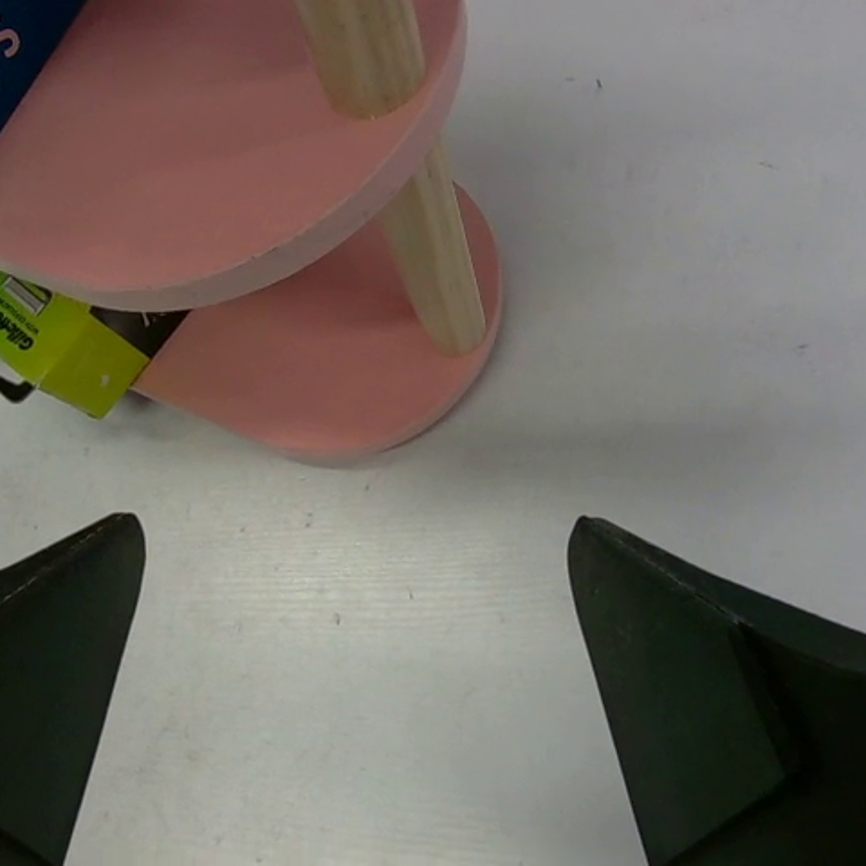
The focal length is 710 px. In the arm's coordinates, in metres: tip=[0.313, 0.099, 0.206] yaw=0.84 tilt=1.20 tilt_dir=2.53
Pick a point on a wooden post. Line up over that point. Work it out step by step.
Wooden post: at (365, 40)
Going straight down, the gripper lands at: (472, 597)
Offset right in the image: about 0.009 m (as if seen from straight overhead; perspective puts the point's pixel left of the landing spot)
Offset up in the image: about 0.118 m
Image right, in the arm's axes = (cos(yaw), sin(yaw)) = (cos(0.84), sin(0.84)) = (0.667, 0.745)
Image up, in the arm's axes = (-sin(yaw), cos(yaw)) = (-0.745, 0.667)
Move = offset right * image right + offset up * image up = 0.009 * (0.667, 0.745) + 0.118 * (-0.745, 0.667) = (-0.082, 0.085) m
New position = tip + move = (0.313, 0.099) + (-0.082, 0.085) = (0.231, 0.184) m
Distance to move = sqrt((-0.082)^2 + 0.085^2) = 0.118 m
Lined up to begin with (within 0.02 m)? 0.118 >= 0.02, so no
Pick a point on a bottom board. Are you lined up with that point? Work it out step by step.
Bottom board: at (320, 368)
Going straight down, the gripper lands at: (472, 597)
Offset right in the image: about -0.067 m
Offset up in the image: about 0.114 m
Image right, in the arm's axes = (cos(yaw), sin(yaw)) = (cos(0.84), sin(0.84)) = (0.667, 0.745)
Image up, in the arm's axes = (-sin(yaw), cos(yaw)) = (-0.745, 0.667)
Move = offset right * image right + offset up * image up = -0.067 * (0.667, 0.745) + 0.114 * (-0.745, 0.667) = (-0.130, 0.026) m
New position = tip + move = (0.313, 0.099) + (-0.130, 0.026) = (0.183, 0.125) m
Distance to move = sqrt((-0.130)^2 + 0.026^2) = 0.133 m
Lined up (within 0.02 m)? 0.133 >= 0.02, so no
